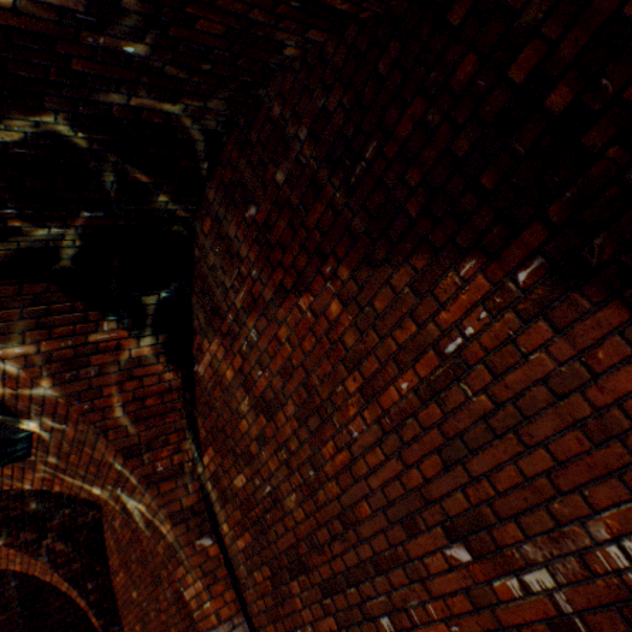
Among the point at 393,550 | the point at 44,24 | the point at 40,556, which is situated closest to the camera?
the point at 44,24

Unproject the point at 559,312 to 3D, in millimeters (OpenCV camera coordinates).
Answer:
(848, -14, 1547)

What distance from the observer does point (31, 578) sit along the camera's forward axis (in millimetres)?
7244

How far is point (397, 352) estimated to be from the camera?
84.2 inches

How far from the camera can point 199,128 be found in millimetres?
2768

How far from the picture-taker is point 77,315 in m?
3.40

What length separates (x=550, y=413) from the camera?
1.62 meters

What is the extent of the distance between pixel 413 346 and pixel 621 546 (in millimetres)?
1026

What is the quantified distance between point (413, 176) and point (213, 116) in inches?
56.5

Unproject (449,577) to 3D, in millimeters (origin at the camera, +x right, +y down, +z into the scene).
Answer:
(622, 1205, 2103)

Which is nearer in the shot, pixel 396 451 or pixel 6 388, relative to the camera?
pixel 396 451

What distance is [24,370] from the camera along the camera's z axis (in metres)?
3.32

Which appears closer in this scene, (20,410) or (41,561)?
(20,410)

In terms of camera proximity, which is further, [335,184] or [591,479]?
[335,184]

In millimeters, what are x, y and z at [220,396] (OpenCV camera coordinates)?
(-743, 623, 3604)

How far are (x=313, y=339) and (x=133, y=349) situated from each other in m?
1.90

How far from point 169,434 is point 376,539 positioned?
2.30m

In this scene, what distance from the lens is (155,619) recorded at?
5.85m

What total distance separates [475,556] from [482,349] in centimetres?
93

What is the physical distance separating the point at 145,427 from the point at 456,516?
2840 millimetres

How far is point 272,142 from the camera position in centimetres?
263

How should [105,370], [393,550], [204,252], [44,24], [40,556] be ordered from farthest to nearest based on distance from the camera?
[40,556]
[105,370]
[204,252]
[393,550]
[44,24]

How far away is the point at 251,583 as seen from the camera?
3.66 m
